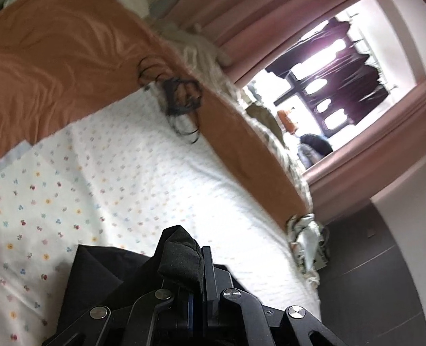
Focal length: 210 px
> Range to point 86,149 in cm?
32 cm
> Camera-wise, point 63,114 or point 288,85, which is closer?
point 63,114
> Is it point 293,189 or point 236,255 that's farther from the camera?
point 293,189
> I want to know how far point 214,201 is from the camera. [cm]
57 cm
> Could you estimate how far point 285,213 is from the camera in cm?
99 cm
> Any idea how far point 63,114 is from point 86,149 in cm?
9 cm
